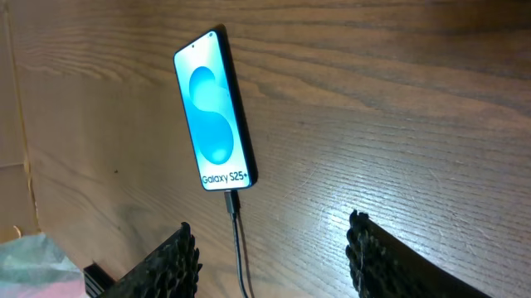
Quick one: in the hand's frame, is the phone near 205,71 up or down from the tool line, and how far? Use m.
Up 0.029m

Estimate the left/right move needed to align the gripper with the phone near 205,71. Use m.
Left 0.059m

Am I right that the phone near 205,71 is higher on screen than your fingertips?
Yes

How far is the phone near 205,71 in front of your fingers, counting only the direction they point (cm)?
20.6cm

